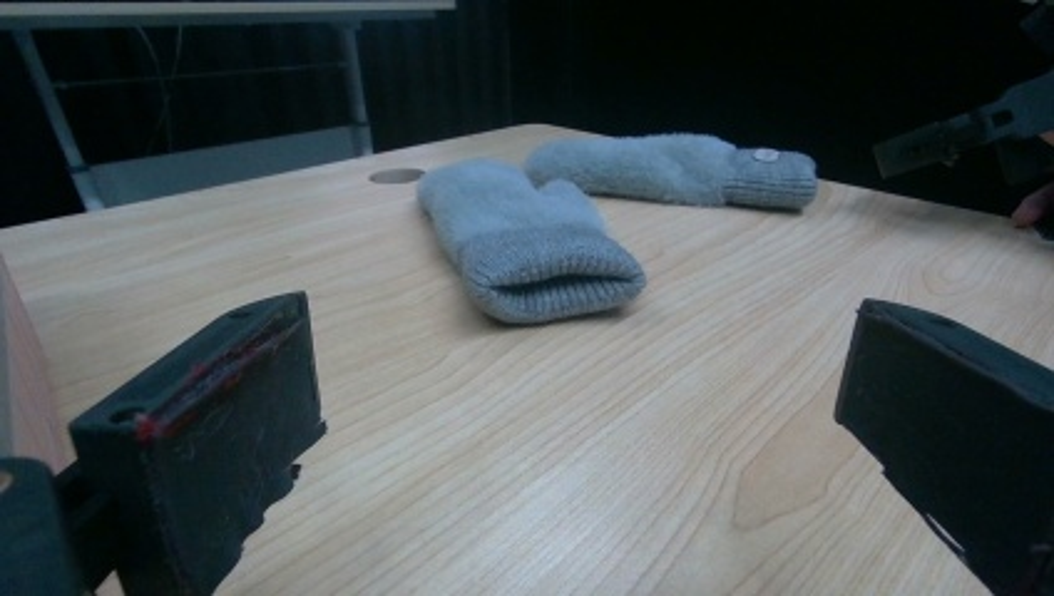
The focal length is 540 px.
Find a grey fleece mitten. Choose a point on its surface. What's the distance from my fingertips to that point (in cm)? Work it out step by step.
Where the fingertips would meet: at (573, 334), depth ~ 11.4 cm
Grey fleece mitten: at (667, 167), depth ~ 39.8 cm
Forward = object depth - fingertip depth = 39.8 - 11.4 = 28.4 cm
Right of the fingertips ~ 9.4 cm
Down from the fingertips ~ -10.4 cm
Straight-line distance = sqrt(forward**2 + right**2 + down**2) = sqrt(28.4**2 + 9.4**2 + (-10.4)**2) = 31.7 cm
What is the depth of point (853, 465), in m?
0.17
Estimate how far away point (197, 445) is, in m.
0.06
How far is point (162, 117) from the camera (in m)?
1.29
